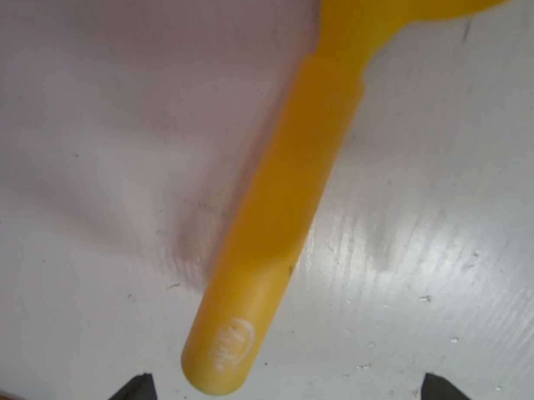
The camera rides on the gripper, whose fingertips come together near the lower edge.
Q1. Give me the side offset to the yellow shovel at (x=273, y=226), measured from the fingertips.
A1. 0.004 m left

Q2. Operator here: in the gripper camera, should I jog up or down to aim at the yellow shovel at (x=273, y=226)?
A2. up

